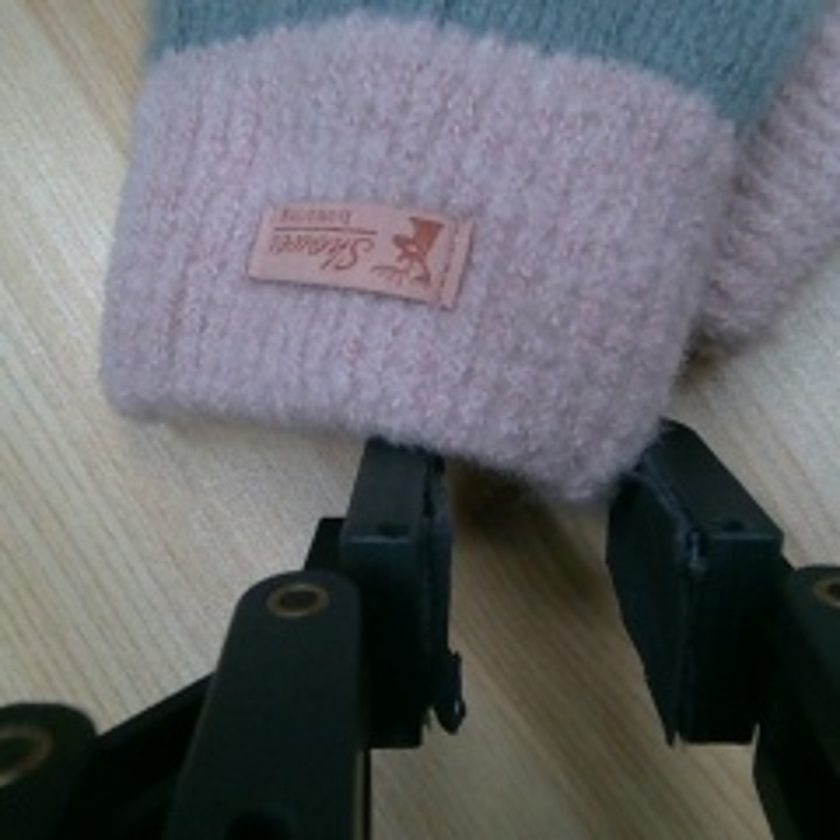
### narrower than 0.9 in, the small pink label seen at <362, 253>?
yes

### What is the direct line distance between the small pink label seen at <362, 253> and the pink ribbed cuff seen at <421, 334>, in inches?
0.5 in

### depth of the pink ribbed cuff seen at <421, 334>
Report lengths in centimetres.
9.6 cm

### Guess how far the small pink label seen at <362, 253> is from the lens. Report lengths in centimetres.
9.7 cm

